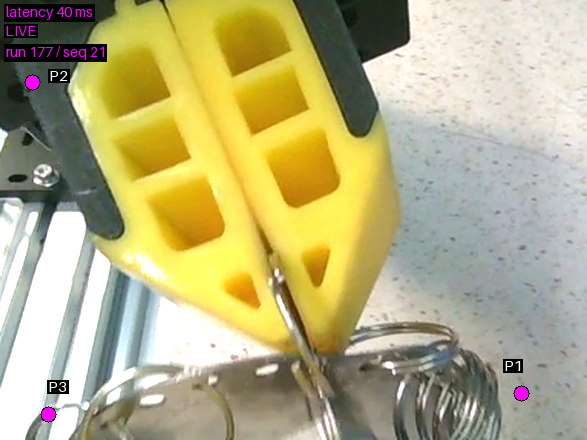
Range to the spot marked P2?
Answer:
10.3 centimetres
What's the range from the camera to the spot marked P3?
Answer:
27.6 centimetres
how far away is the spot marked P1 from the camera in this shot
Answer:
27.9 centimetres
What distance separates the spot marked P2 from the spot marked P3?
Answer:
21.7 centimetres
